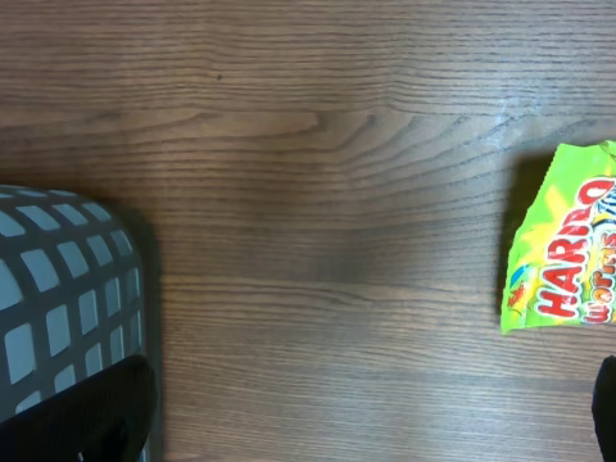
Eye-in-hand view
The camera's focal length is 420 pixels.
the grey lattice plastic basket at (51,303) camera depth ... 0.196 metres
required lateral move for the grey lattice plastic basket ... left
